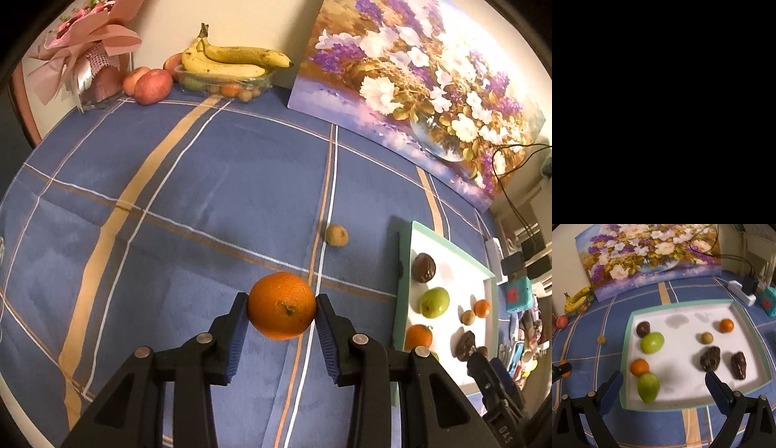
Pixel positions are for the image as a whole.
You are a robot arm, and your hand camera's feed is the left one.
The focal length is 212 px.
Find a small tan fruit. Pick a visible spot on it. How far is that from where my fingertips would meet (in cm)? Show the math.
Where the fingertips would meet: at (278, 297), depth ≈ 13.1 cm
Small tan fruit: at (336, 235), depth ≈ 21.4 cm
Ahead = object depth - fingertip depth = 21.4 - 13.1 = 8.3 cm
Right of the fingertips ≈ 6.0 cm
Down from the fingertips ≈ -4.2 cm
Straight-line distance = √(ahead² + right² + down²) = √(8.3² + 6.0² + (-4.2)²) = 11.1 cm
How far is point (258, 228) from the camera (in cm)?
21.7
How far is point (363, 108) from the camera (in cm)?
30.4
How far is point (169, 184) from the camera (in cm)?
21.5
